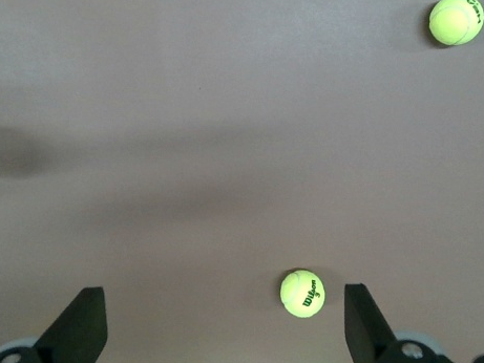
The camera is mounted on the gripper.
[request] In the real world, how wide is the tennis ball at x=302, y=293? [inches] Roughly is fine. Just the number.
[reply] 3
